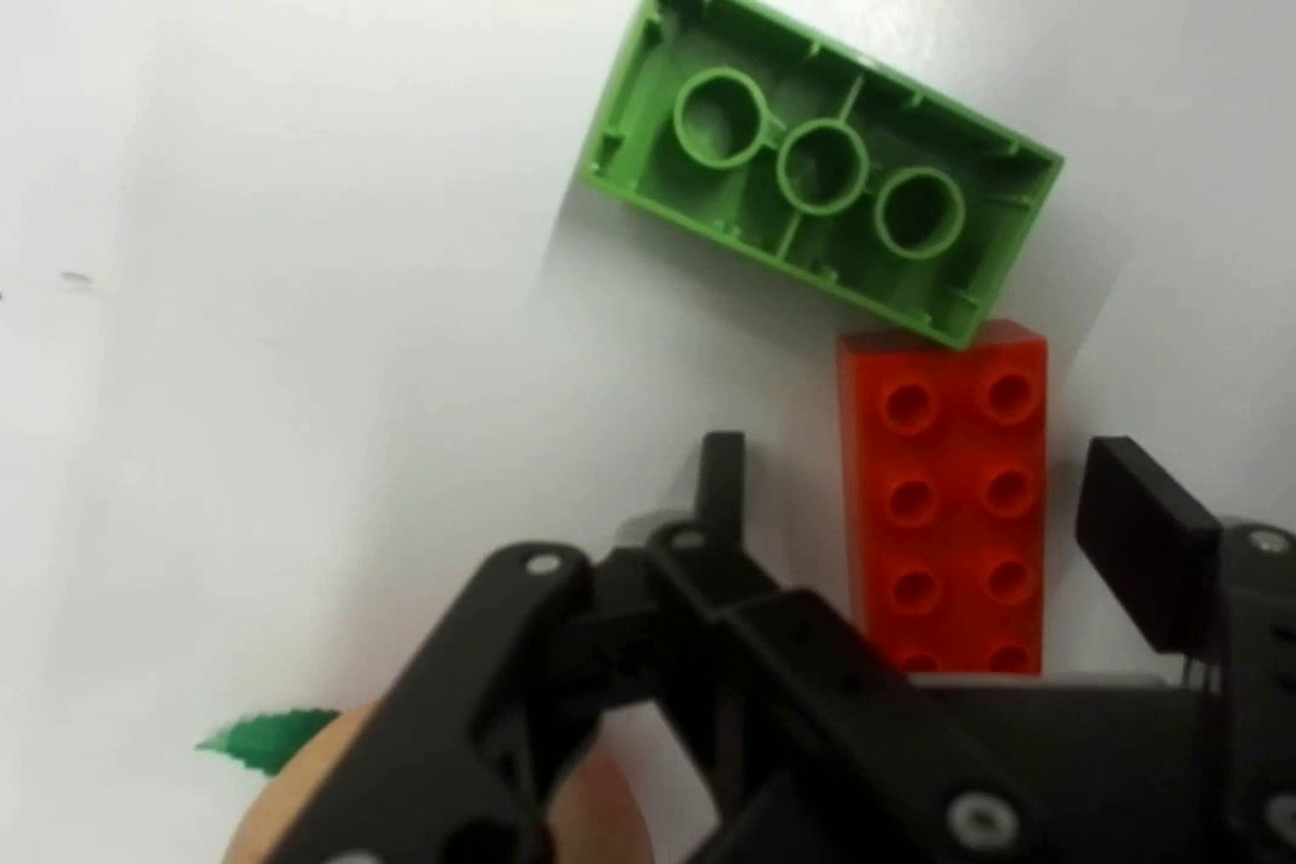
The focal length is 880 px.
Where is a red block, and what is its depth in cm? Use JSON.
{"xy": [957, 540], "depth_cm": 15.2}
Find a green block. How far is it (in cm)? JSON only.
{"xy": [822, 167], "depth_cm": 13.5}
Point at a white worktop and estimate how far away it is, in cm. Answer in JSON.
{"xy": [345, 361], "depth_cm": 16.0}
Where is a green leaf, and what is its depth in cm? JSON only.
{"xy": [271, 739], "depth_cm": 17.6}
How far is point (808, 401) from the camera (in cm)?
16.6
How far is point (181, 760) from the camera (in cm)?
18.0
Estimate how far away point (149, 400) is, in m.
0.16
